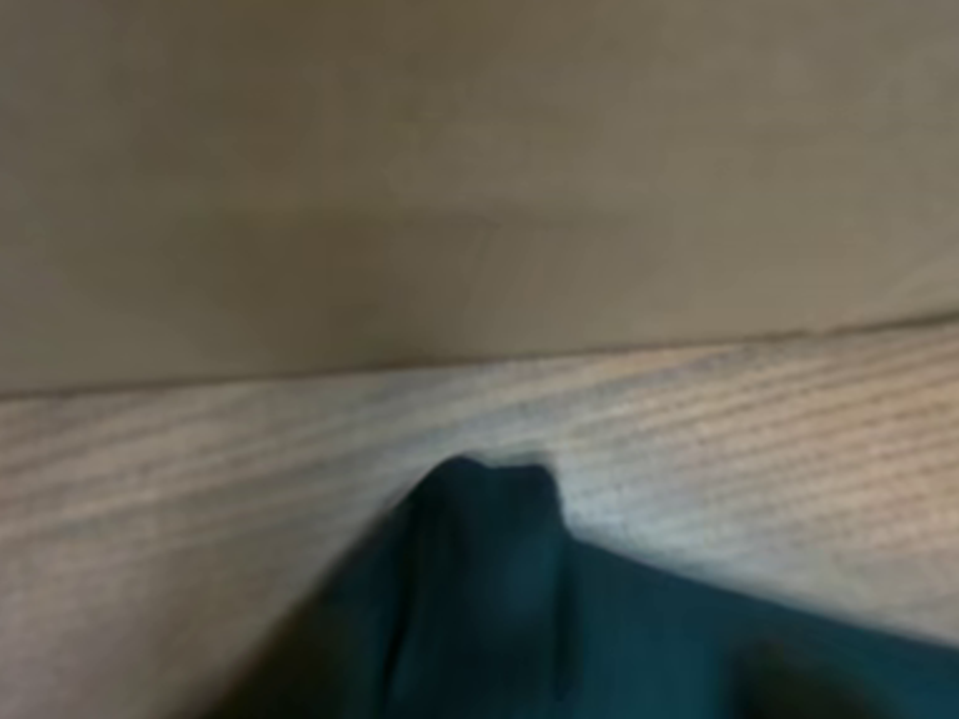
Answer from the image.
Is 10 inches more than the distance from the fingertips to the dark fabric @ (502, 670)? yes
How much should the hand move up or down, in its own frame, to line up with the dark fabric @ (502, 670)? down: 4.4 inches
